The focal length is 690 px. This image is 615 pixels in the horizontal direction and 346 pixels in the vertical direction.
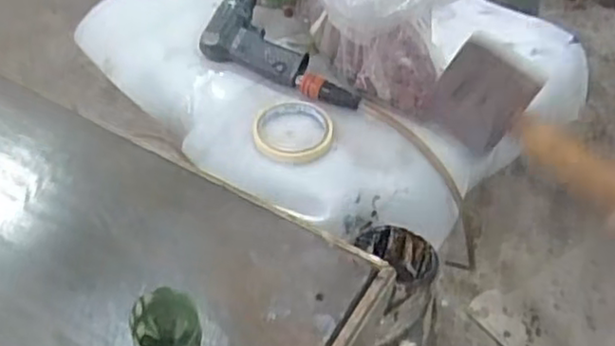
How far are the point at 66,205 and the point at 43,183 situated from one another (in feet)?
0.14

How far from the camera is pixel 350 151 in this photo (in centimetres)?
77.1

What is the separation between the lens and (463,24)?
0.96 meters

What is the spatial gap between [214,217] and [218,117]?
0.18 m

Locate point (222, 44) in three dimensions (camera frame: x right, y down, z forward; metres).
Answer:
(-0.106, -0.160, 0.847)

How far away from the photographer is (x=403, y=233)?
75.8 centimetres

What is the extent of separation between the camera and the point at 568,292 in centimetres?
148.6

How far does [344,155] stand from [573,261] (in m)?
0.96

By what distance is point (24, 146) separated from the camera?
2.452ft

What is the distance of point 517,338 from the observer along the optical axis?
1.40m

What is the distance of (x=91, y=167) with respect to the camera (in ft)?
2.33

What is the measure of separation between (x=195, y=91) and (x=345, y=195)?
0.25m

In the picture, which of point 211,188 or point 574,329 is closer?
point 211,188

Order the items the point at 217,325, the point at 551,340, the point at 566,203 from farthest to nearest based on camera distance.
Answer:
the point at 566,203 > the point at 551,340 > the point at 217,325

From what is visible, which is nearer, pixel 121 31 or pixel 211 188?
pixel 211 188

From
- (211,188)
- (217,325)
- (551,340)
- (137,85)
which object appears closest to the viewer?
(217,325)

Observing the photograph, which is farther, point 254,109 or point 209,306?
point 254,109

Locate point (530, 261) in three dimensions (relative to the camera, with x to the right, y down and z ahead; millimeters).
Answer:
(482, 190, 1522)

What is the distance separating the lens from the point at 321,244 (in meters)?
0.68

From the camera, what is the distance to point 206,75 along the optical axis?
860mm

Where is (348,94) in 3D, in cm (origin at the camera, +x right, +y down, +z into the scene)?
(4.8, -9.3, 80.9)

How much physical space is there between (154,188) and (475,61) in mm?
344

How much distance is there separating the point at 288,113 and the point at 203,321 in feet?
0.92
